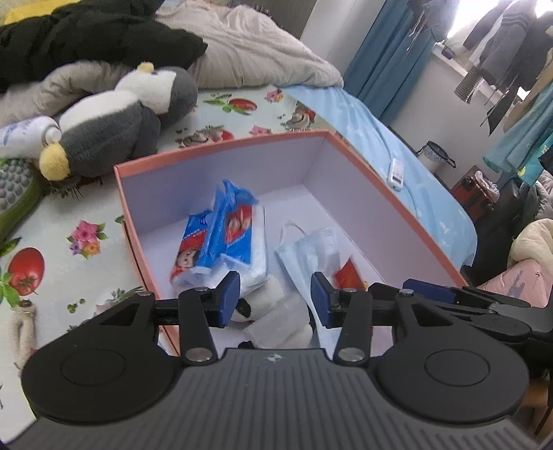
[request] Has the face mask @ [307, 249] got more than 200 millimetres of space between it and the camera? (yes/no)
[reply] yes
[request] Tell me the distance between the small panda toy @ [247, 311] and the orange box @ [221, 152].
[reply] around 179 millimetres
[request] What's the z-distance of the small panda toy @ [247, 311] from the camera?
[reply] around 244 millimetres
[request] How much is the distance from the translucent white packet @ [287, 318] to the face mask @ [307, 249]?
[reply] around 102 millimetres
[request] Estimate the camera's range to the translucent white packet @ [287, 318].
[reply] around 247 millimetres
